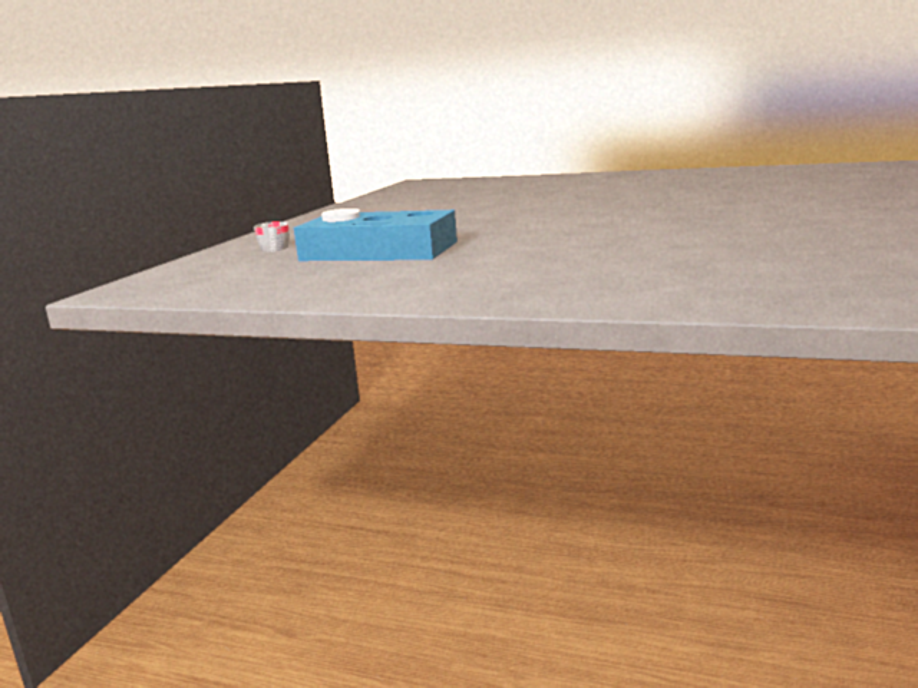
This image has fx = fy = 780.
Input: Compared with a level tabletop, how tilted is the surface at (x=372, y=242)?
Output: approximately 90 deg
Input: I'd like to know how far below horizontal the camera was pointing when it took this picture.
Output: approximately 19 deg
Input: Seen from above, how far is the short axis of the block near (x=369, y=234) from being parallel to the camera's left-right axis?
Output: approximately 72 deg
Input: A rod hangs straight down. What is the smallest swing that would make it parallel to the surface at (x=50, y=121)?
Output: approximately 0 deg
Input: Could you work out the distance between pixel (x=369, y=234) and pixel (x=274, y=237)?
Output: approximately 0.190 m
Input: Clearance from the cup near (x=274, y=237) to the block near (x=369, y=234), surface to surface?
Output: approximately 0.058 m
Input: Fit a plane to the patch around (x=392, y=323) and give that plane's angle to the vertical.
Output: approximately 3 deg
